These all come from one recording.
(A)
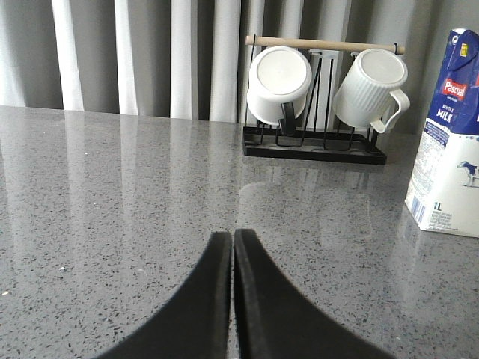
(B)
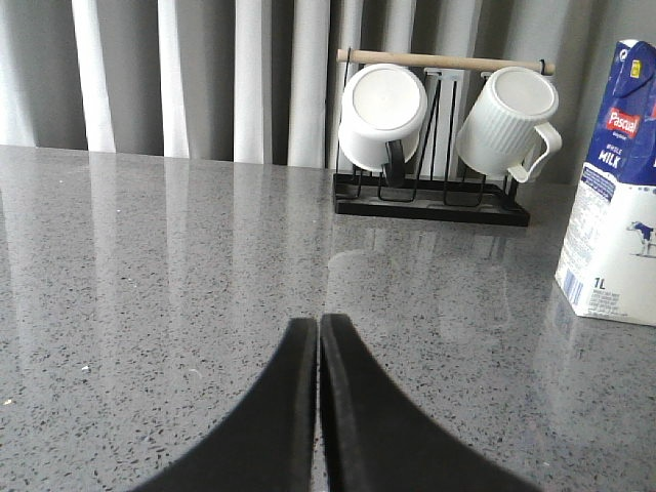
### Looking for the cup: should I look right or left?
Right

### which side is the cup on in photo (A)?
Right

